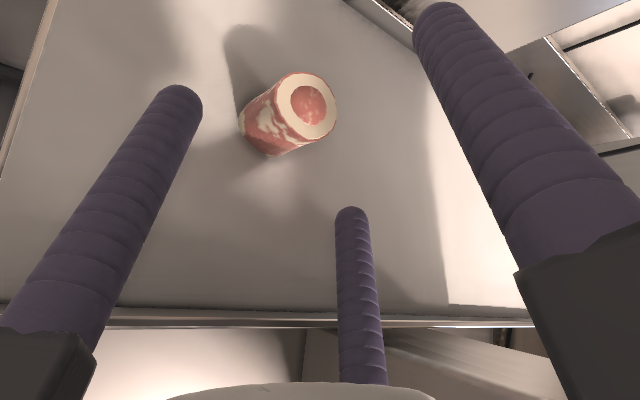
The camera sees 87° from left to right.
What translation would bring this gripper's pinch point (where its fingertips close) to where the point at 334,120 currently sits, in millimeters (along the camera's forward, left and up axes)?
(47, -8, 13)

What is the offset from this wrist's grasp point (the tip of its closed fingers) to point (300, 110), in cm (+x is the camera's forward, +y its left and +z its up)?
(3.3, 1.0, 1.5)

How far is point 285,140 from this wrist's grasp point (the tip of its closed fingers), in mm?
47

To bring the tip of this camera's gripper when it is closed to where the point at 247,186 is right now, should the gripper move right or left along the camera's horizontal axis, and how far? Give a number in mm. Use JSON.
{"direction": "left", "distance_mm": 42}

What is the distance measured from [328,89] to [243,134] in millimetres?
55

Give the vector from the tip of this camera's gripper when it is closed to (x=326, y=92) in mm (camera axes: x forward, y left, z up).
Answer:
(45, -3, 28)

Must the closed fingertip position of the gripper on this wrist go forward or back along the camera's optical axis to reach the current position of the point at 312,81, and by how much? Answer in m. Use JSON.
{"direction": "forward", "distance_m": 0.040}

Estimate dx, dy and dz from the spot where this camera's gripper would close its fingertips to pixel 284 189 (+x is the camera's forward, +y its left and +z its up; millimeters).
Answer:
(72, 23, -24)

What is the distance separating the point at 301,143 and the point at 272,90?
31 mm

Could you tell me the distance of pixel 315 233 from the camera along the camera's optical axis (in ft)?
0.724

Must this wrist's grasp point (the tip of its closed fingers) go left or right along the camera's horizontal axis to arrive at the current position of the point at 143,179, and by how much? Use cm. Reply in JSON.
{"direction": "left", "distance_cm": 4.6}

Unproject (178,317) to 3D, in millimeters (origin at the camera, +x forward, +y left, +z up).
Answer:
(153, 64, -53)

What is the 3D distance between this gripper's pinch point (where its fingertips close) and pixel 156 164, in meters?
0.067

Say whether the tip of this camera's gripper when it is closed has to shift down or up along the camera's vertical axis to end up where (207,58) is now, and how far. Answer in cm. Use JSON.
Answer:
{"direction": "up", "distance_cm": 4.8}

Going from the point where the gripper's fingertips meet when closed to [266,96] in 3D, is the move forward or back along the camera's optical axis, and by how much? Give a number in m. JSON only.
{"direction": "forward", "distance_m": 0.034}

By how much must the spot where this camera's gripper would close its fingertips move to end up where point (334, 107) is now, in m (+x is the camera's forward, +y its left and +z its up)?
(0.048, -0.008, 0.020)

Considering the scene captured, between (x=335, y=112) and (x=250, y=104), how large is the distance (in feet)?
0.160

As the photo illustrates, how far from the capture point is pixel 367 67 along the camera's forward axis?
0.872 feet

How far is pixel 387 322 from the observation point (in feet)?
0.760

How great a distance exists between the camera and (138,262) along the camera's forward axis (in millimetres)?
158
